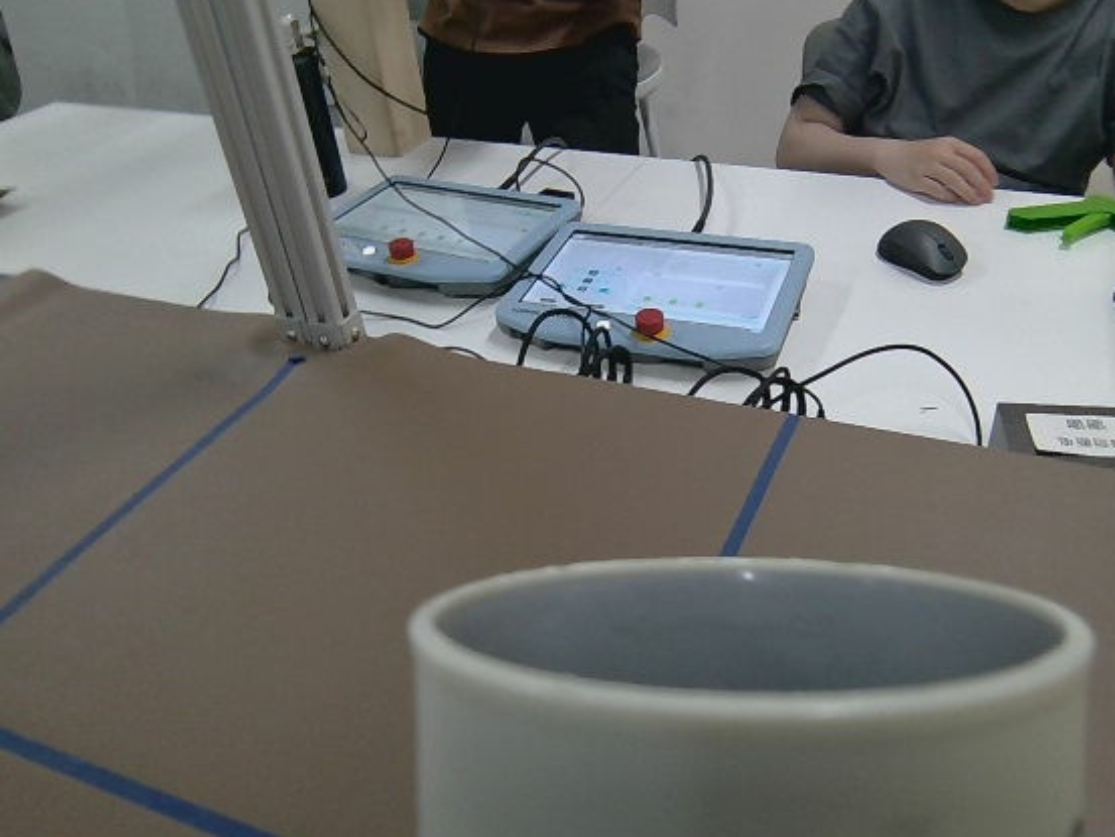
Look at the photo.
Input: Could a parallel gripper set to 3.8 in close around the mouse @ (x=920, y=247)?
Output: Yes
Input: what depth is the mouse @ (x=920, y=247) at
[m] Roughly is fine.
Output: Around 1.04 m.
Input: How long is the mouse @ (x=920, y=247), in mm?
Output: around 94 mm
